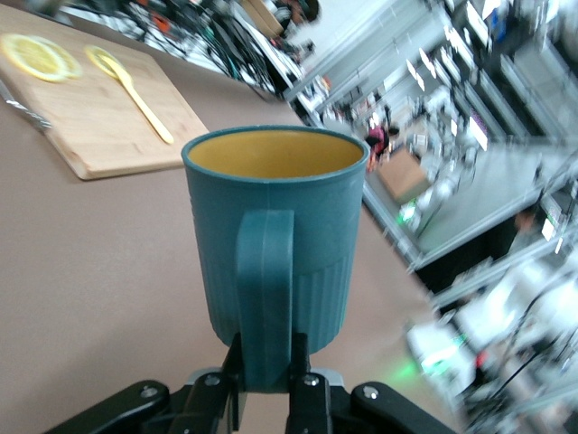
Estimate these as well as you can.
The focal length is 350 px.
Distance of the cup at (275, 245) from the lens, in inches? Close to 4.3 in.
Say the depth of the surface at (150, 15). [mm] Depth: 784 mm.
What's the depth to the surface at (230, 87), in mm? About 1034 mm.
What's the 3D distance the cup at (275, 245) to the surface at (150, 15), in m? Roughly 0.880 m.
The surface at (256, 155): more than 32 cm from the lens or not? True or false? false
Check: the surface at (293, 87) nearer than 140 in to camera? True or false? true
